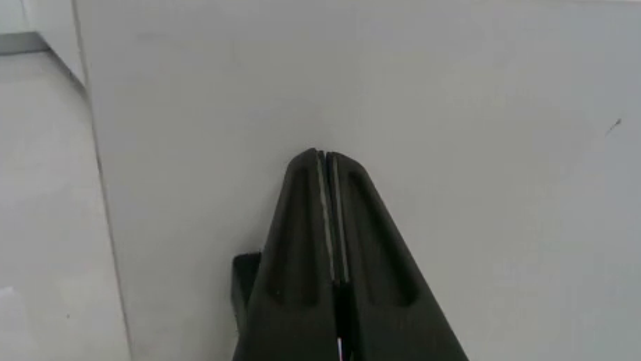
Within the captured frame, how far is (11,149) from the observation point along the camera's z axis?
4.642ft

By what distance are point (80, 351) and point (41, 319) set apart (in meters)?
0.128

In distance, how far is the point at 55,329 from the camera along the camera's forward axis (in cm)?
88.4

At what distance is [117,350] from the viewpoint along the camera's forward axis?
0.866m

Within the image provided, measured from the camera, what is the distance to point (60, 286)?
3.207 ft

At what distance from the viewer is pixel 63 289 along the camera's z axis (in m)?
0.971

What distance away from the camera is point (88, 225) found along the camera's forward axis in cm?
117.0

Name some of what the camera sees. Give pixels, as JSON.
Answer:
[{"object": "flat white door", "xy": [516, 138]}]

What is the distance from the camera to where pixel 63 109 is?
5.548 feet

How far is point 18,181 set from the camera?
127.9 cm

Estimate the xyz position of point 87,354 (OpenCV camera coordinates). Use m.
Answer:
(-0.456, 0.340, 0.848)

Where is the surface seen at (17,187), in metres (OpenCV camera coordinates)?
(-0.885, 0.020, 1.253)
